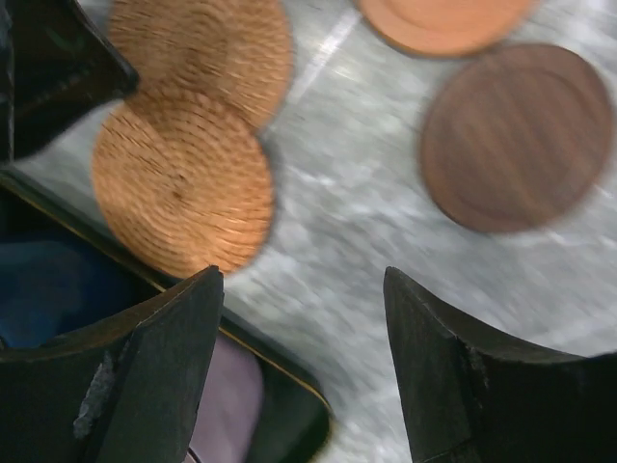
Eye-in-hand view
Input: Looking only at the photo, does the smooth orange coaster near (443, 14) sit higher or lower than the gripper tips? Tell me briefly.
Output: In the photo, the smooth orange coaster near (443, 14) appears higher than the gripper tips.
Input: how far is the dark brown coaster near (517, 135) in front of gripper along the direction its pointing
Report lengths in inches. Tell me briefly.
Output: Close to 2.6 inches.
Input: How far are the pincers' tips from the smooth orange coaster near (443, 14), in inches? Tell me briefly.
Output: 5.2 inches.
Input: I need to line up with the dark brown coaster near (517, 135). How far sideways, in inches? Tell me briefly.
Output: About 3.9 inches right, I think.
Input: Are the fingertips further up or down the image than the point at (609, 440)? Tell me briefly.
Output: In the image, the fingertips appear further up.
